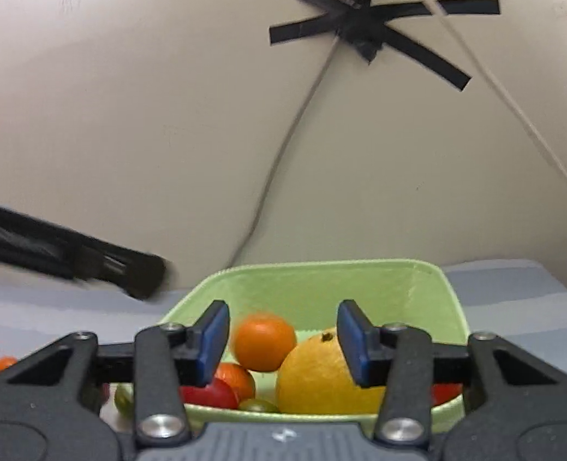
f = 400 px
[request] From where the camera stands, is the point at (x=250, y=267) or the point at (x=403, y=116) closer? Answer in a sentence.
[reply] Looking at the point at (x=250, y=267) and the point at (x=403, y=116), the camera sits closer to the point at (x=250, y=267).
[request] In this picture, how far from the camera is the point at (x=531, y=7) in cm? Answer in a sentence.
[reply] In camera coordinates, the point at (x=531, y=7) has a depth of 32.3 cm.
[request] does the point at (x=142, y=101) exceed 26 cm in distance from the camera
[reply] Yep
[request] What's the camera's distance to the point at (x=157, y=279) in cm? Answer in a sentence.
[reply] The point at (x=157, y=279) has a depth from the camera of 20.9 cm.
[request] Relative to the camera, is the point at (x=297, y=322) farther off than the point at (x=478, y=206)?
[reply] Nope
